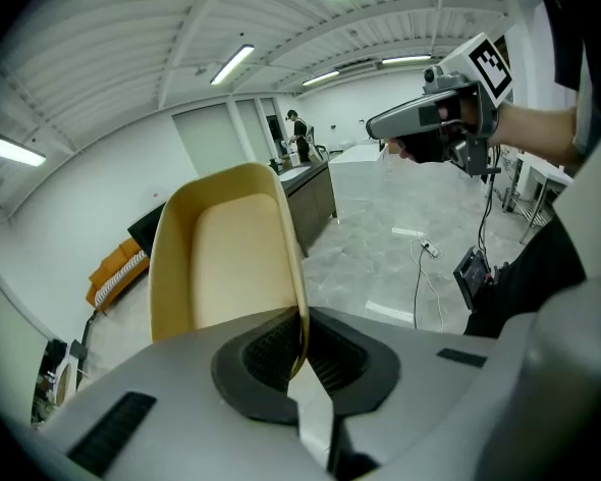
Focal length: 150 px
* **depth of point 252,154 (m):** 3.9
* **measured depth of point 236,102 (m):** 3.2
* **point 374,181 depth (m):** 1.9
* **sensor-to-point 327,95 distance (m):** 3.9
* **nearer the camera, point 315,239 or point 394,236:** point 394,236
* **depth to point 325,116 (m):** 4.5
* **distance between point 252,154 and point 236,102 (m):** 1.6
